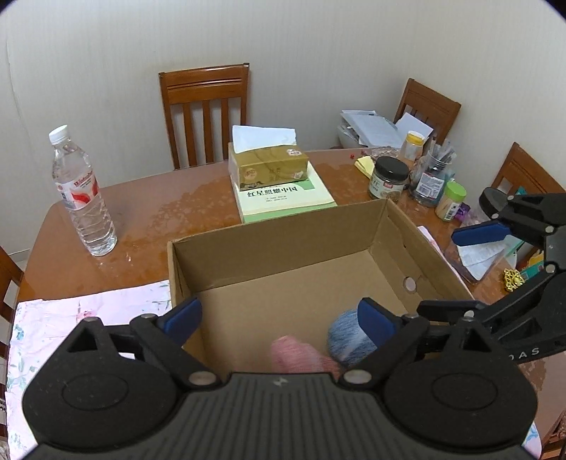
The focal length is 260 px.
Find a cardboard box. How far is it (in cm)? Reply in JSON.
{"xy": [266, 280], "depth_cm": 36.4}
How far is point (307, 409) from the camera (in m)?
0.049
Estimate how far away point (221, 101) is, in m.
1.027
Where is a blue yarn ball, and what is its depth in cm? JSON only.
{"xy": [348, 344], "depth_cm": 26.4}
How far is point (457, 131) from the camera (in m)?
0.990
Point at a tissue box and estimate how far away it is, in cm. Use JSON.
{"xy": [264, 166], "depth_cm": 44.8}
